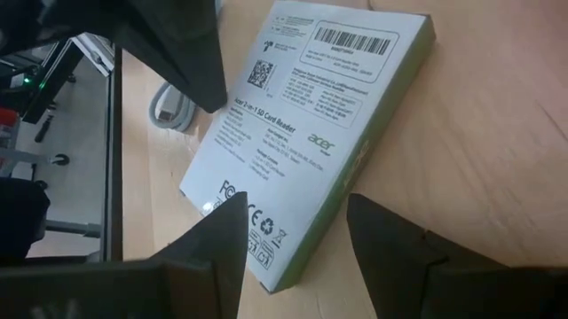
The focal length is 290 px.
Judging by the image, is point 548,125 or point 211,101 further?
point 211,101

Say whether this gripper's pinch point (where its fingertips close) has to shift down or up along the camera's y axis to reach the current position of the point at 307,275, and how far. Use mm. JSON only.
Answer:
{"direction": "down", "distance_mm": 29}

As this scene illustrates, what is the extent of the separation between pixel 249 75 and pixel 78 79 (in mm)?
2935

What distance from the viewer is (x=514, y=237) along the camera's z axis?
0.082 m

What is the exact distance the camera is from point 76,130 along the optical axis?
84.86 inches

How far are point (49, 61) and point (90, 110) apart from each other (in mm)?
1971

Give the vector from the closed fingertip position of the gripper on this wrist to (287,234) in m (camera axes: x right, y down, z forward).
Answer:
(-0.009, 0.011, 0.004)

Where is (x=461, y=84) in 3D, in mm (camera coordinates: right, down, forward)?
(62, -26, 100)

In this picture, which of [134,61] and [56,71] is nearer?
[134,61]

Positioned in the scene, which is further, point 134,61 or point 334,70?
point 134,61

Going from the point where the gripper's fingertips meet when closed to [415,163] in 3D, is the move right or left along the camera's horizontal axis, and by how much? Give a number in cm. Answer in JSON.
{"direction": "right", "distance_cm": 3.7}

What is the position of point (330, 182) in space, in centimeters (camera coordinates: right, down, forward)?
(1.8, 0.9, 10.7)

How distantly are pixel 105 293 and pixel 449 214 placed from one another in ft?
0.314

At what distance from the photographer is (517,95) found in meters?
0.089

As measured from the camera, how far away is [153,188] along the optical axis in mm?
214

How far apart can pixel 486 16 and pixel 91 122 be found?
94.46 inches

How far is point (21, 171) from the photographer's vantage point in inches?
87.44

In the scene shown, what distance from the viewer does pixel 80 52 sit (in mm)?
406

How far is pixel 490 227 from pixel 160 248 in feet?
0.595

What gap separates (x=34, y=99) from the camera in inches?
17.84

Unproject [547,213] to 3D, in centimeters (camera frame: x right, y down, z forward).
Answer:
(7.3, 1.5, 7.9)

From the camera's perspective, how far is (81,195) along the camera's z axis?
179.2 centimetres

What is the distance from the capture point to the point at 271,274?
0.113 meters

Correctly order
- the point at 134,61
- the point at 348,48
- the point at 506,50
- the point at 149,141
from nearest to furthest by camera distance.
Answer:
the point at 506,50 → the point at 348,48 → the point at 149,141 → the point at 134,61

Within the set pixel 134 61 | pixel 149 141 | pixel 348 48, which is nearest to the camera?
pixel 348 48

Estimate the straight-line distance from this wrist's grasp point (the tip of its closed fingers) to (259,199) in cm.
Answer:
2.5

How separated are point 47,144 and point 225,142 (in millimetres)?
3123
